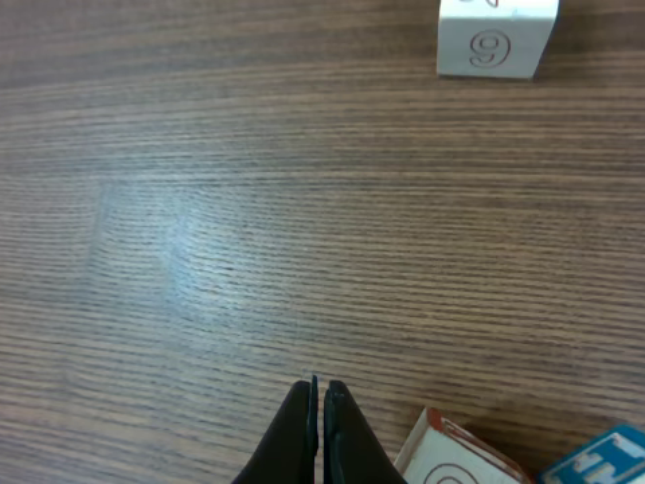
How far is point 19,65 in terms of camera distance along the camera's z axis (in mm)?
198

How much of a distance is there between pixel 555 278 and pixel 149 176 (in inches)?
5.74

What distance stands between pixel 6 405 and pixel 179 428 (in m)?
0.073

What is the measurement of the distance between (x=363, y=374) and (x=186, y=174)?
0.097 meters

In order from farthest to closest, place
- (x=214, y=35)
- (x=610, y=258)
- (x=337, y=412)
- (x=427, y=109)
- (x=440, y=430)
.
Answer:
(x=214, y=35) > (x=427, y=109) > (x=610, y=258) > (x=440, y=430) > (x=337, y=412)

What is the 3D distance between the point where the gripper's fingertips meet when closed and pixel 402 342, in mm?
47

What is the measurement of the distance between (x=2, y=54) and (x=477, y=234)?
227mm

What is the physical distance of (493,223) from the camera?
0.135 metres

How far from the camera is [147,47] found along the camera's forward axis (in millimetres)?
182

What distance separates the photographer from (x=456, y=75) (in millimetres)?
147

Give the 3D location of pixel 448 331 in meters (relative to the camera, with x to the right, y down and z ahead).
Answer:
(0.038, 0.027, 0.132)

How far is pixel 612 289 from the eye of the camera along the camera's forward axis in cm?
12.4

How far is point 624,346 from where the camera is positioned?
0.120m

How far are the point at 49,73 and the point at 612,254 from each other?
231 mm

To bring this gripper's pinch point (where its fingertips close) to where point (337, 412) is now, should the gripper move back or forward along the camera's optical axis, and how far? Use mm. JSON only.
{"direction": "back", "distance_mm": 19}

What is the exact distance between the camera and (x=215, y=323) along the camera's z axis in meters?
0.149

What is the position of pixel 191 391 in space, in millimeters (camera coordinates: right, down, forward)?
(-44, 50, 146)

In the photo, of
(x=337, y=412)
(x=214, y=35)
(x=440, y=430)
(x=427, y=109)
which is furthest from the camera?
(x=214, y=35)

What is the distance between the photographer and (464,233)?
0.448 ft

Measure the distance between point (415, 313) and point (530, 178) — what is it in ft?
0.181

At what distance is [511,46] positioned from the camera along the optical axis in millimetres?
127

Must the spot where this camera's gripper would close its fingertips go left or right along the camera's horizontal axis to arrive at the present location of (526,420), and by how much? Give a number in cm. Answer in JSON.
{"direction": "right", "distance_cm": 5.8}

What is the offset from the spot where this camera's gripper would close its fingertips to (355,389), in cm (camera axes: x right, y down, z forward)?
(1.1, 1.1, 4.0)

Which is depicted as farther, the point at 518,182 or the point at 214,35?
the point at 214,35

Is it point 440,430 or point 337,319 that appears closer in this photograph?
point 440,430

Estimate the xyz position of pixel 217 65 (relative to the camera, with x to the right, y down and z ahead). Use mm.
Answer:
(-42, -70, 172)

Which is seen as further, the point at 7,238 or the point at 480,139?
the point at 7,238
